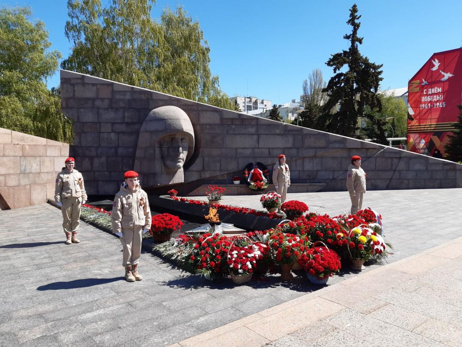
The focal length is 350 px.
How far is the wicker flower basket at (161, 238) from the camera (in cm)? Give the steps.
Edge pixels: (152, 238), (171, 237)
Real span ≈ 38.9 cm
Span in pixels = √((171 − 152)² + (238 − 237)²) = 19 px
Depth = focal length × real span ÷ span in pixels = 350 × 38.9 ÷ 19 = 716.6 cm
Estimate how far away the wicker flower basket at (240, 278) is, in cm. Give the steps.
Edge pixels: (230, 276), (252, 277)
Real span ≈ 32.4 cm
Span in pixels = √((252 − 230)² + (277 − 276)²) = 22 px
Depth = focal length × real span ÷ span in pixels = 350 × 32.4 ÷ 22 = 515.5 cm
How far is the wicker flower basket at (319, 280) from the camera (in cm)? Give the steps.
Edge pixels: (306, 276), (328, 279)
Real span ≈ 31.7 cm
Span in pixels = √((328 − 306)² + (279 − 276)²) = 22 px
Depth = focal length × real span ÷ span in pixels = 350 × 31.7 ÷ 22 = 504.3 cm
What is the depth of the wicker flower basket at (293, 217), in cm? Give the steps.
Edge pixels: (286, 214), (302, 214)
Real span ≈ 39.1 cm
Span in pixels = 302 − 286 = 16 px
Depth = focal length × real span ÷ span in pixels = 350 × 39.1 ÷ 16 = 855.3 cm
